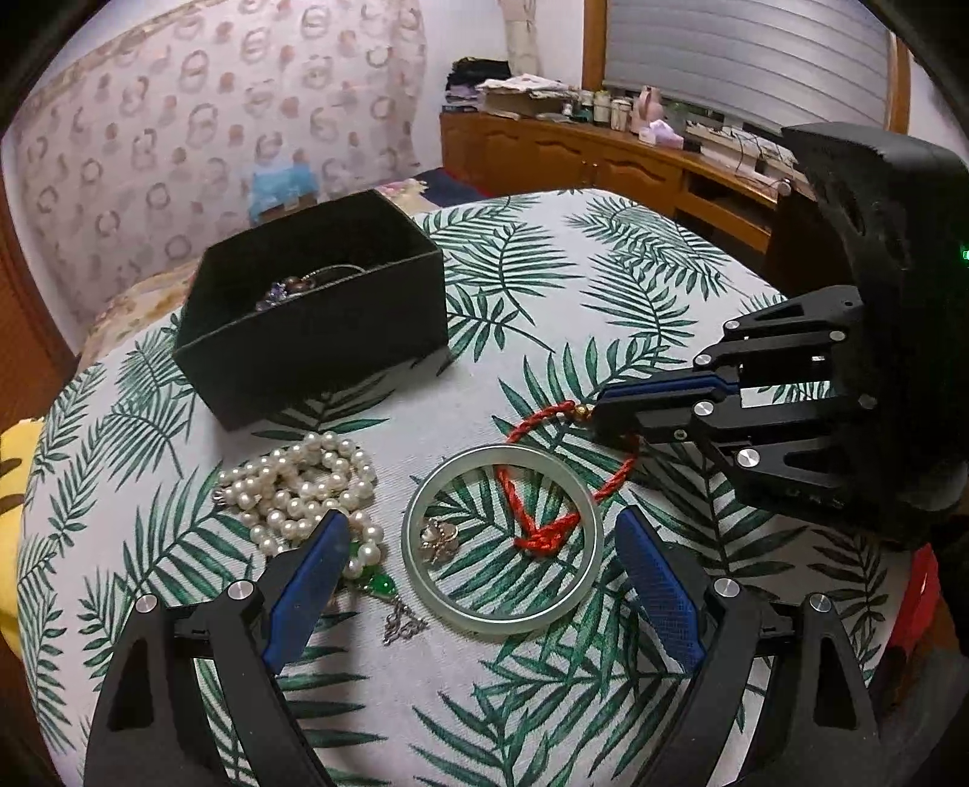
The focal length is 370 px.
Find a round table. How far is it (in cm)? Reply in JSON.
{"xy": [605, 253], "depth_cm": 26.7}
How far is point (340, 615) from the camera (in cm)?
10.9
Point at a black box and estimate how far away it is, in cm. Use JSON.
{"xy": [315, 339], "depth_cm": 14.8}
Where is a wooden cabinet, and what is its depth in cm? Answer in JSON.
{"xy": [605, 157], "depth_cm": 109.9}
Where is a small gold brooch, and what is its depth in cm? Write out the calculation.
Pixel: (438, 540)
Opposite edges: (419, 537), (457, 550)
Span in the image = √((457 - 419)² + (550 - 537)²) = 40 px
Physical span ≈ 1.4 cm
Distance from the camera = focal length × physical span / span in the image = 370 × 1.4 / 40 = 12.9 cm
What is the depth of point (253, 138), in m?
1.199
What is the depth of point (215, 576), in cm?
11.2
